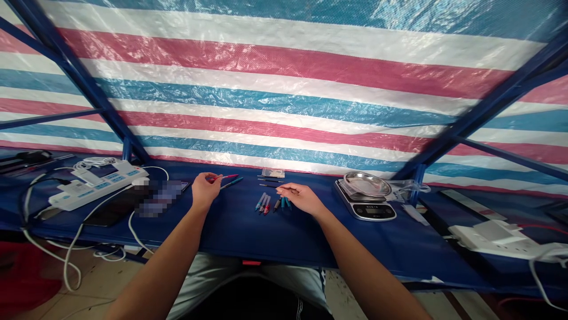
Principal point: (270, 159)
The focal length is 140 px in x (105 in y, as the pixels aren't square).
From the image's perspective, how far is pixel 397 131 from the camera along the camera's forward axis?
1.550 feet

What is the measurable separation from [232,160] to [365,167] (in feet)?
1.894

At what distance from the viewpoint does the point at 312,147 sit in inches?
23.09

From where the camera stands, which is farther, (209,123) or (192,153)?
(192,153)

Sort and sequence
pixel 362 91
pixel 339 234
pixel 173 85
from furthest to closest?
1. pixel 173 85
2. pixel 362 91
3. pixel 339 234

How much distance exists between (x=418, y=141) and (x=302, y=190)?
0.464 m

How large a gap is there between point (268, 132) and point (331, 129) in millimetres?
233

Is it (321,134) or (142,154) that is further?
(142,154)

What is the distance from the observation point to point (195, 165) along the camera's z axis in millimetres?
670

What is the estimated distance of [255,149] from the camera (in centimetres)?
60.8

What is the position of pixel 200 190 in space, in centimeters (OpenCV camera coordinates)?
(-19.8, 11.7, 39.4)

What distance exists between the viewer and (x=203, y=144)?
62.2cm

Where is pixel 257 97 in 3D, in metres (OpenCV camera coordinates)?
(-0.045, -0.278, 0.468)

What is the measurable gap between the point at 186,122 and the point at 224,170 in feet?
0.980

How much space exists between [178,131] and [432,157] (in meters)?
0.968

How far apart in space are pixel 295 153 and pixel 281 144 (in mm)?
82

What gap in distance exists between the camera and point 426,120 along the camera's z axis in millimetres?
415

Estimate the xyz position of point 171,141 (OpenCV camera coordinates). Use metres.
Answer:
(-0.437, -0.104, 0.611)

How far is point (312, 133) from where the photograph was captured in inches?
20.44

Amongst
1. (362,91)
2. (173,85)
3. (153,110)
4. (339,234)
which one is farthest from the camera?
(153,110)

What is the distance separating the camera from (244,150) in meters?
0.617

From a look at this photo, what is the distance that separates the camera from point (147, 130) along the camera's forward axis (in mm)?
566

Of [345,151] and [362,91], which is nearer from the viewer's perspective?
[362,91]
